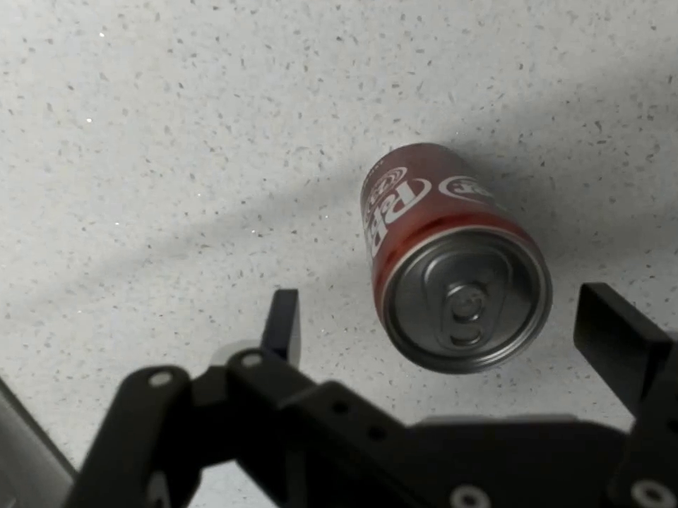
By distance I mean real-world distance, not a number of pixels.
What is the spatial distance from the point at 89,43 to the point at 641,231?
28.0cm

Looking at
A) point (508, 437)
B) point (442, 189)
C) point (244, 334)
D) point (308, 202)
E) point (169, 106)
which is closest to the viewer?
point (508, 437)

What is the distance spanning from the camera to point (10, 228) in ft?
0.853

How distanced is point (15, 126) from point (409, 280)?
0.200 metres

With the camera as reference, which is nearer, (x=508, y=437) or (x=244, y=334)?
(x=508, y=437)

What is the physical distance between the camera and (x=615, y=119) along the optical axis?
24.1cm

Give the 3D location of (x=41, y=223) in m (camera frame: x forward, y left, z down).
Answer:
(0.259, 0.149, -0.015)

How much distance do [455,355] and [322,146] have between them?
0.399 feet

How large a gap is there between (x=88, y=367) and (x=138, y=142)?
5.45 inches

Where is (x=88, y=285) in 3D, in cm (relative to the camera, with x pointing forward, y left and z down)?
(27.4, 13.3, 1.7)

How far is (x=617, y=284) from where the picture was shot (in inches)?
11.01

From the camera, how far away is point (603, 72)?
232 mm

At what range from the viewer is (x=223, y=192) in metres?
0.254

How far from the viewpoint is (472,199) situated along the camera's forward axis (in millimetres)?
170

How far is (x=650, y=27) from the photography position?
225 mm

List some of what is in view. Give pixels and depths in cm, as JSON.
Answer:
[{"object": "can", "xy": [450, 211], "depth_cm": 16.2}]

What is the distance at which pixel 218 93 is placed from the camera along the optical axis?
9.20 inches

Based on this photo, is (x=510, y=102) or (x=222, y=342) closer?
(x=510, y=102)
